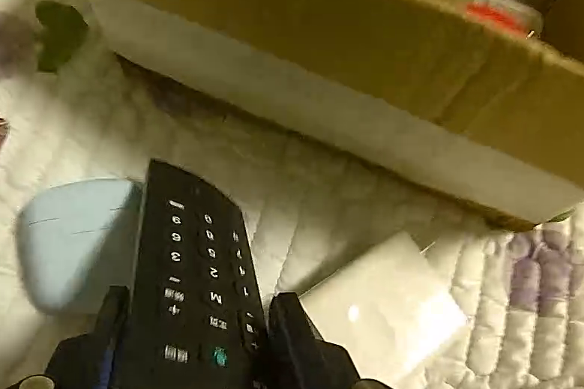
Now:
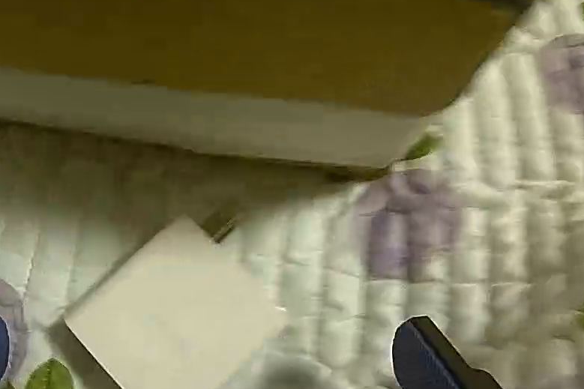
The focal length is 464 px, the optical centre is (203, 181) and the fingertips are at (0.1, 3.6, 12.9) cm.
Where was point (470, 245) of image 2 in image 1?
out of view
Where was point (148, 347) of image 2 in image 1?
[368, 332]
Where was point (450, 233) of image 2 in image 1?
[572, 283]
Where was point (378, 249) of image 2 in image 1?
[520, 287]
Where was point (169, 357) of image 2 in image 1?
[382, 343]
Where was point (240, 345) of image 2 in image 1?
[434, 345]
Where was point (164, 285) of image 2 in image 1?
[386, 286]
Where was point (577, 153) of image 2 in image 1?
out of view
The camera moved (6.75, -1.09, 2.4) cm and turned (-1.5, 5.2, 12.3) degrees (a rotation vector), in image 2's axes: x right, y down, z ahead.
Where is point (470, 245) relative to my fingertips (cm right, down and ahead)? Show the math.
Same point in image 1: out of view, so can't triangulate
Estimated depth ≈ 13.3 cm
Right of the camera ≈ 8.8 cm
Down from the camera ≈ 2.1 cm
From the fingertips = (right, down, depth) - fingertips = (8.8, 2.1, 13.3) - (0.1, 3.6, 12.9) = (8.7, -1.5, 0.4) cm
Is that point where the fingertips would close? no
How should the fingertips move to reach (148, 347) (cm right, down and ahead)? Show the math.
Same point in image 1: (368, 332)
Lens distortion: too large to triangulate
Estimated depth ≈ 12.7 cm
Right of the camera ≈ -1.6 cm
Down from the camera ≈ 4.8 cm
From the fingertips = (right, down, depth) - fingertips = (-1.6, 4.8, 12.7) - (0.1, 3.6, 12.9) = (-1.7, 1.2, -0.2) cm
Is that point where the fingertips would close? maybe
